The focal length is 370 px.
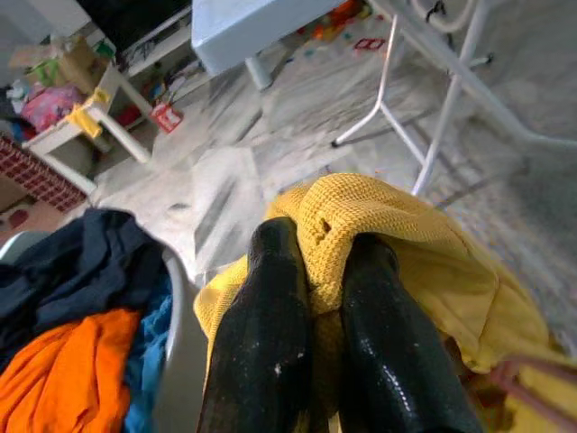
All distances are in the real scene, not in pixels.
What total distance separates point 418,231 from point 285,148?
1.333m

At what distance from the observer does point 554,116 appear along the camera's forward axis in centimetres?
96.5

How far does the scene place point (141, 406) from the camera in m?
0.329

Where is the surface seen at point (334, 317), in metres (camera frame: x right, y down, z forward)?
(0.007, 0.019, 0.067)

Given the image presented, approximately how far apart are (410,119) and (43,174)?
5.294 feet

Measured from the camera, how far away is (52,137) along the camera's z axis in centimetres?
158.8

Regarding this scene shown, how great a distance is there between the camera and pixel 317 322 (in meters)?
0.067

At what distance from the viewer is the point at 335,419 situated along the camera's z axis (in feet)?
0.215

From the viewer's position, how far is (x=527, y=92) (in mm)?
1048

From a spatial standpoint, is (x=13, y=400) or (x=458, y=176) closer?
(x=13, y=400)

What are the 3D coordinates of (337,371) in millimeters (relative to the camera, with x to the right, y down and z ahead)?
(8, 28, 65)

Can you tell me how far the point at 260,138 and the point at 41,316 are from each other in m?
1.166

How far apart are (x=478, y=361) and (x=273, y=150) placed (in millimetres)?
1338

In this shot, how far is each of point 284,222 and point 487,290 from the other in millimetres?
82

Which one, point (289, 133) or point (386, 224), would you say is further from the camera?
point (289, 133)

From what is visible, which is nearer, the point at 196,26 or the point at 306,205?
the point at 306,205

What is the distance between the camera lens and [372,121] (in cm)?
127.2

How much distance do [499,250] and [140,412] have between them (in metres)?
0.807

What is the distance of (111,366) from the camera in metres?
0.344

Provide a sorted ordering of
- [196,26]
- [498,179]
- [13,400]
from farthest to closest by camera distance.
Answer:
[498,179] > [196,26] > [13,400]

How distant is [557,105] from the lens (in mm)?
980

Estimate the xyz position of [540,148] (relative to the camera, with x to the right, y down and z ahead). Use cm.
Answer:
(63.1, -16.9, 93.2)

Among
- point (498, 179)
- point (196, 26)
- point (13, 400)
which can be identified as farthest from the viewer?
point (498, 179)
